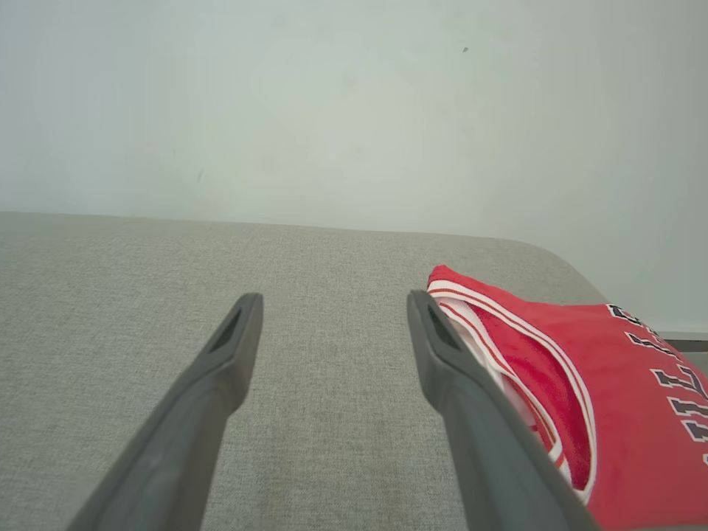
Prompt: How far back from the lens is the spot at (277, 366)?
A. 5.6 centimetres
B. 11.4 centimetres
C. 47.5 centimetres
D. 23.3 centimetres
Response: D

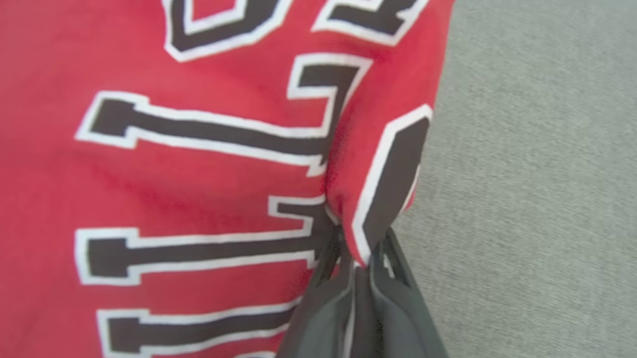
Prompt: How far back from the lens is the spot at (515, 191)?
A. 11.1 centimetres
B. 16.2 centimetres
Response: B

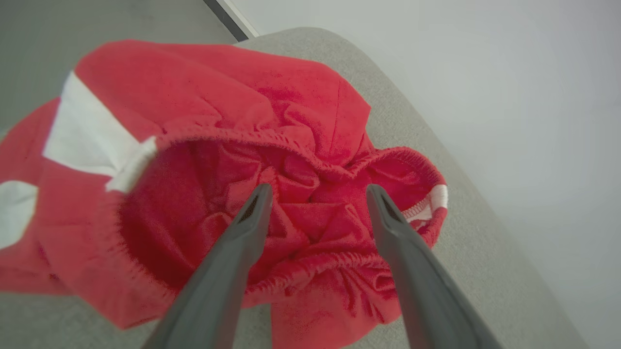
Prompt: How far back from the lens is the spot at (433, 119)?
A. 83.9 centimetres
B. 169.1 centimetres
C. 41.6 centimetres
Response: C

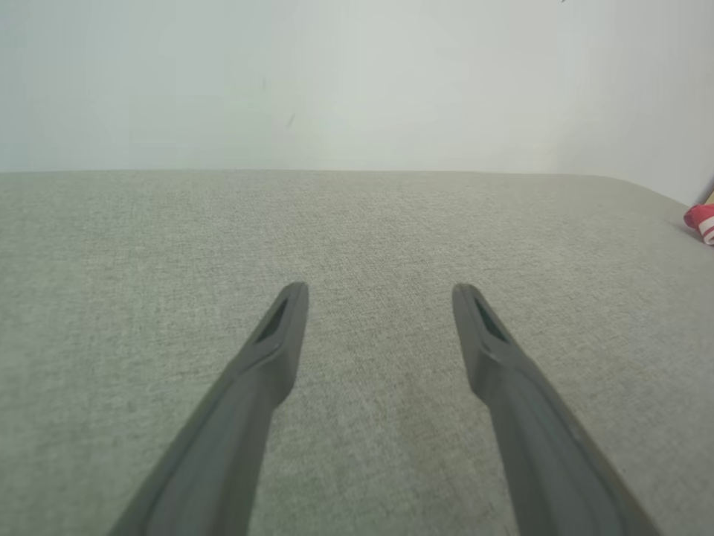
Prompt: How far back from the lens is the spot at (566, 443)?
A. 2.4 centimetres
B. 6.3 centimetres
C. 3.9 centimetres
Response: B

